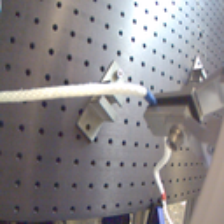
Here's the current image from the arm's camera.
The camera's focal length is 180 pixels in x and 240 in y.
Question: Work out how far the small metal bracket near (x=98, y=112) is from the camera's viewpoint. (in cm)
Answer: Somewhere near 24.1cm.

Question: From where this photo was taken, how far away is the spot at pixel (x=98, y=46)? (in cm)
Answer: The spot at pixel (x=98, y=46) sits about 24.8cm away.

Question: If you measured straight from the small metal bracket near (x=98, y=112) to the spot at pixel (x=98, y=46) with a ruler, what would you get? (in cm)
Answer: Around 7.0cm, point to point.

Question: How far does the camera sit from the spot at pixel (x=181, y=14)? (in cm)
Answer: Maybe 35.8cm.

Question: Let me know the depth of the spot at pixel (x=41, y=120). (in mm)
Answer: Its depth is about 206mm.

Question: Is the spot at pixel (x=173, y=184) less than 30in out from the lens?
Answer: yes

